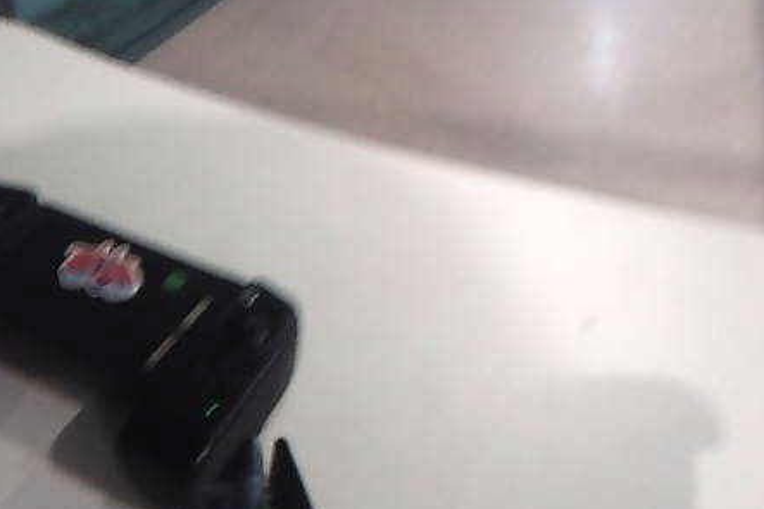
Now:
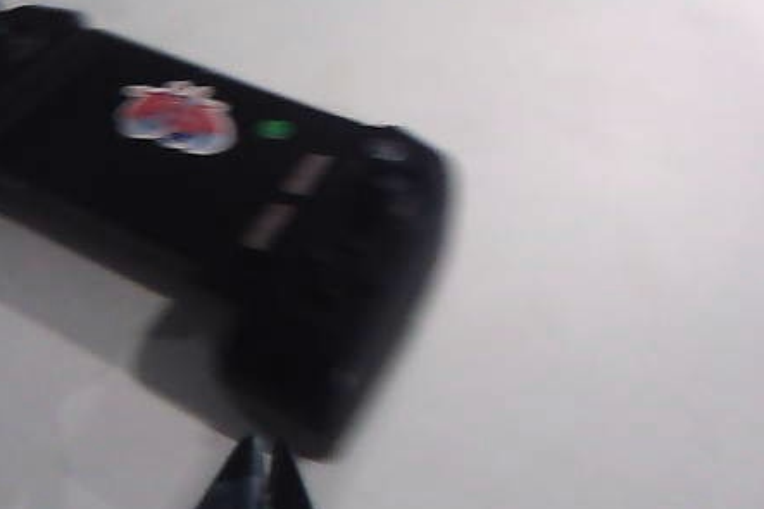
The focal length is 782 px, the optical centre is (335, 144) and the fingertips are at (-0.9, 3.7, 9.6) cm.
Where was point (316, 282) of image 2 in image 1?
[190, 388]
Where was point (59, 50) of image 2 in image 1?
[15, 218]
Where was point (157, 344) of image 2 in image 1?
[70, 436]
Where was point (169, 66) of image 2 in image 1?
[97, 233]
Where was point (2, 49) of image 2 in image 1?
out of view
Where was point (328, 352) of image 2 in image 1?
[194, 440]
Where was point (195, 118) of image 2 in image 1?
[116, 270]
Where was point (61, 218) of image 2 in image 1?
[6, 341]
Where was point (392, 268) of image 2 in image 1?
[244, 381]
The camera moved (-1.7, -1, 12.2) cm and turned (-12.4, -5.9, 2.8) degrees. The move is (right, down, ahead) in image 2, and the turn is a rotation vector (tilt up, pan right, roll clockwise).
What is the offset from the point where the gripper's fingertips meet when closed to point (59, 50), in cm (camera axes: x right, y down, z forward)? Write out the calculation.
Same point in image 1: (15, 218)
Lens distortion: small
Corrected for the turn = (15, 218) rotated by (12.4, 5.9, -2.8) degrees = (105, 62)
Parallax in x = 105 - 59 = 46 px
Pixels from centre = 105 - 335 = -230 px
Depth = (focal length × move right - pixels from centre × move ahead) / parallax = (782 × (-1.7) - (-230) × 12.2) / 46 = (-1329.4 - (-2806)) / 46 = 1476.6 / 46 = 32.1 cm
Right of the camera = (x - centre x) × depth / focal length = (59 - 335) × 32.1 / 782 = -11.3 cm
Down from the camera = (y - centre y) × depth / focal length = (50 - 144) × 32.1 / 782 = -3.9 cm
Offset = (right, down, depth) - fingertips = (-11.3, -3.9, 32.1) - (-0.9, 3.7, 9.6) = (-10.4, -7.6, 22.5) cm
Between the fingers? no
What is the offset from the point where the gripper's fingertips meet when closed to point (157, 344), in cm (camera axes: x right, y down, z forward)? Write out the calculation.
Same point in image 1: (70, 436)
Lens distortion: small
Corrected for the turn = (70, 436) rotated by (12.4, 5.9, -2.8) degrees = (178, 259)
Parallax in y = 259 - 344 = -85 px
Pixels from centre = 259 - 144 = 115 px
Depth = (focal length × move down - pixels from centre × move ahead) / parallax = (782 × (-1) - 115 × 12.2) / (-85) = (-782 - 1403) / (-85) = -2185 / (-85) = 25.7 cm
Right of the camera = (x - centre x) × depth / focal length = (157 - 335) × 25.7 / 782 = -5.8 cm
Down from the camera = (y - centre y) × depth / focal length = (344 - 144) × 25.7 / 782 = 6.6 cm
Offset = (right, down, depth) - fingertips = (-5.8, 6.6, 25.7) - (-0.9, 3.7, 9.6) = (-4.9, 2.9, 16.1) cm
Between the fingers? no
